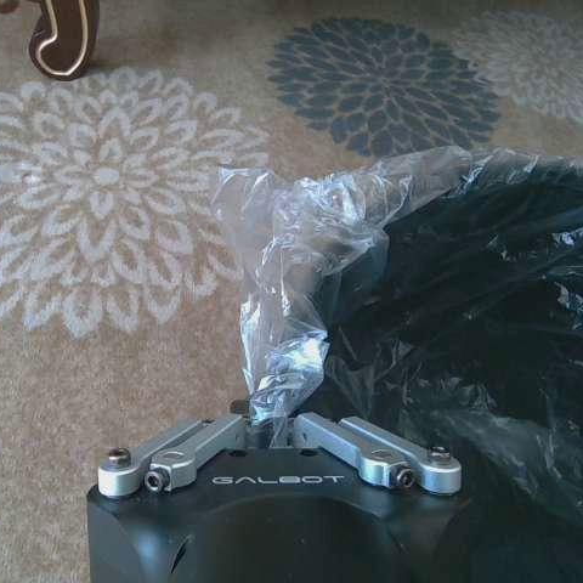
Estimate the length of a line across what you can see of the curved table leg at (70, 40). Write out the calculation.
Physical span ~ 8.9 cm
Edge pixels: (30, 40), (95, 40)
Apparent span = 95 - 30 = 65 px
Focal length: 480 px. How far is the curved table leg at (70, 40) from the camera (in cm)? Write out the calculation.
Depth = focal length * physical span / apparent span = 480 * 8.9 / 65 = 65.7 cm
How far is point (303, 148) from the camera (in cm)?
66.8
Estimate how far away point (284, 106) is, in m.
0.711
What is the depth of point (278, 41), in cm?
79.9
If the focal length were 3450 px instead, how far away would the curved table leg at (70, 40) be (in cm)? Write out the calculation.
Depth = focal length * physical span / apparent span = 3450 * 8.9 / 65 = 472.4 cm
